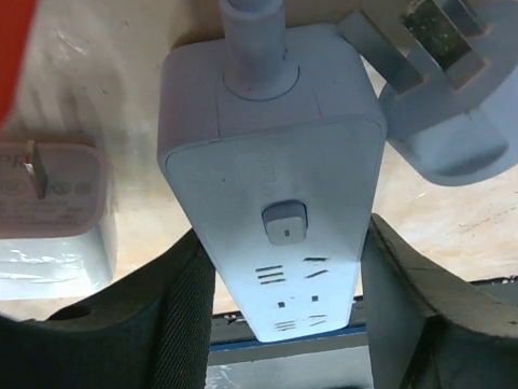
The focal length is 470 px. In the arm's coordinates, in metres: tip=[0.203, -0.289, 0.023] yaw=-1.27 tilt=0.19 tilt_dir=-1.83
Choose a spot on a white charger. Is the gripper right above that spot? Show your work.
White charger: at (14, 231)
Spot straight below the gripper: (293, 224)
Gap right in the picture ≈ -0.066 m
Gap up in the picture ≈ 0.038 m
Picture right, in the arm's axes = (cos(yaw), sin(yaw)) = (cos(-1.27), sin(-1.27)) = (0.296, -0.955)
Picture up, in the arm's axes = (-sin(yaw), cos(yaw)) = (0.955, 0.296)
Move = gap right * picture right + gap up * picture up = -0.066 * (0.296, -0.955) + 0.038 * (0.955, 0.296) = (0.017, 0.074) m
Goal = tip + move = (0.203, -0.289) + (0.017, 0.074) = (0.220, -0.215) m
Distance to move = sqrt(0.017^2 + 0.074^2) = 0.076 m
Lined up (within 0.02 m)? 0.076 >= 0.02, so no
